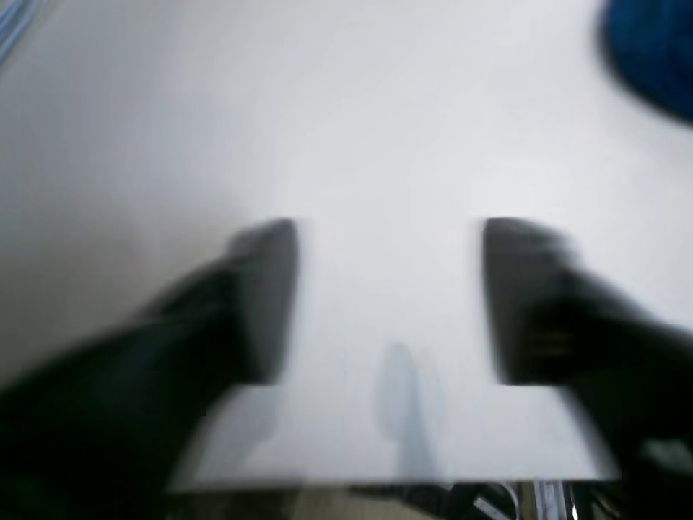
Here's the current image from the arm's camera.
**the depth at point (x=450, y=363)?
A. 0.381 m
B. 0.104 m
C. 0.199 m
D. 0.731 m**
C

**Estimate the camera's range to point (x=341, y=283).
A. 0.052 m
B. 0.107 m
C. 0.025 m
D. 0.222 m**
D

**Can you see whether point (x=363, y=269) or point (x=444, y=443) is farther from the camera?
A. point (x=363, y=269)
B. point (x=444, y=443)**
A

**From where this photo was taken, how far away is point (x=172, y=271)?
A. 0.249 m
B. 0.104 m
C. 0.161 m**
A

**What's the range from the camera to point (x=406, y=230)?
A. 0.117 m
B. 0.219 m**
B

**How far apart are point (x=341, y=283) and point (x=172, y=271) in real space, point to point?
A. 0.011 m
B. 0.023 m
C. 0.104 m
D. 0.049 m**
C

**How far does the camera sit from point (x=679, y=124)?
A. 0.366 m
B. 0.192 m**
B

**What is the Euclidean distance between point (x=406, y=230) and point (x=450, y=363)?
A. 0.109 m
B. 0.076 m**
B

